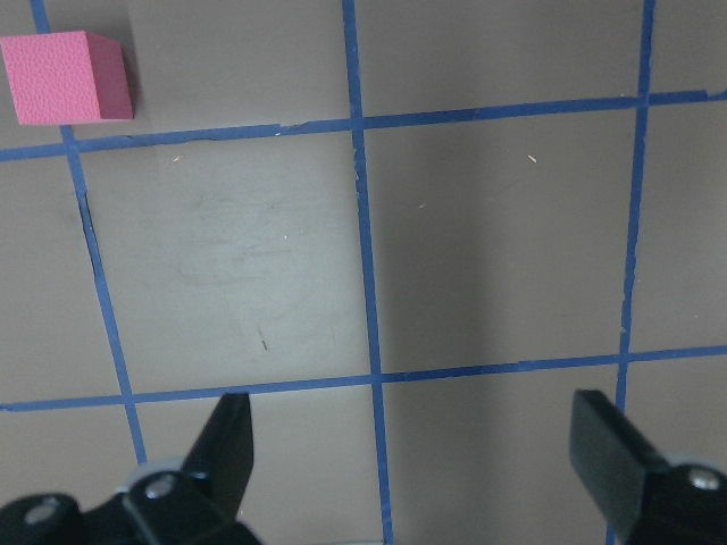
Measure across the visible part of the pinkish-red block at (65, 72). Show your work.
Actual span: about 6.1 cm
Opposite edges: (62, 33), (70, 124)
Span in the image = sqrt((70 - 62)^2 + (124 - 33)^2) = 91 px
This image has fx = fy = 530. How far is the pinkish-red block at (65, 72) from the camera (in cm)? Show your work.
Depth = focal length * actual span / span in the image = 530 * 6.1 / 91 = 35.5 cm
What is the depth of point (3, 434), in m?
0.518
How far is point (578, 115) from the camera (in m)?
0.445
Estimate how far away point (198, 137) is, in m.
0.442
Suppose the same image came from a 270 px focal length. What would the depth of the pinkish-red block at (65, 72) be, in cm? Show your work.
Depth = focal length * actual span / span in the image = 270 * 6.1 / 91 = 18.1 cm
